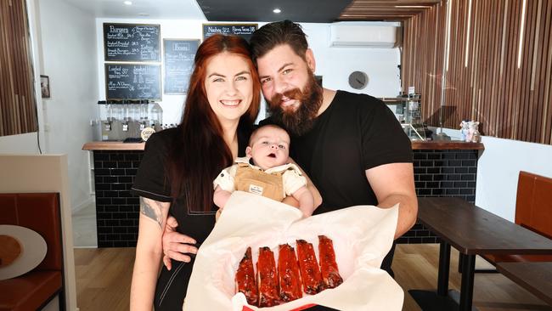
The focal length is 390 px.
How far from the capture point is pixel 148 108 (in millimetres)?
6488

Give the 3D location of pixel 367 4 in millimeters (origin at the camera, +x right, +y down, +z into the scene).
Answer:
(1265, -2088, 5359)

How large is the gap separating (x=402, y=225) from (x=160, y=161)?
88 centimetres

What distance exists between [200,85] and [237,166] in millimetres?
354

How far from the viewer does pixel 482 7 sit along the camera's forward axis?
13.8ft

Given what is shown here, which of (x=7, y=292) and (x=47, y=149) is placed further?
(x=47, y=149)

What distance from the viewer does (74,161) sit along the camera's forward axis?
5.64 metres

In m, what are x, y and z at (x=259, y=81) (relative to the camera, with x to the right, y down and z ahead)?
(-0.07, -0.29, 1.55)

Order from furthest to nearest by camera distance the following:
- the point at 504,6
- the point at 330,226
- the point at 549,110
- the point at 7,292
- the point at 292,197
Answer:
the point at 504,6
the point at 549,110
the point at 7,292
the point at 292,197
the point at 330,226

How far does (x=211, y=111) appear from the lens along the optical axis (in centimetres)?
153

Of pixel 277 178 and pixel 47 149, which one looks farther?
pixel 47 149

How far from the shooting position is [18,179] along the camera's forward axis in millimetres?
2793

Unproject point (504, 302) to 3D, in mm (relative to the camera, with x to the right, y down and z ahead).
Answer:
(1873, 1199, 3166)

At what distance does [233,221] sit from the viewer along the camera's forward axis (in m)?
1.10

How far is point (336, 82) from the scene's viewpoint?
6.66 m

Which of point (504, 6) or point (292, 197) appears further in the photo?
point (504, 6)

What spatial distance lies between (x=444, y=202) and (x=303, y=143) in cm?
223

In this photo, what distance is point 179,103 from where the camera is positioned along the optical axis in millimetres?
6617

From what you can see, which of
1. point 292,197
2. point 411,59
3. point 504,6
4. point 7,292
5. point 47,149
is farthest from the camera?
point 411,59

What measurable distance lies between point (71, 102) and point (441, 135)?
5.12 metres

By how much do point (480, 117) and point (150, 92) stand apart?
4941 millimetres

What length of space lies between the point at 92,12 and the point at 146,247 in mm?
5861

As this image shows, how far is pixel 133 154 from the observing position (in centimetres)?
422
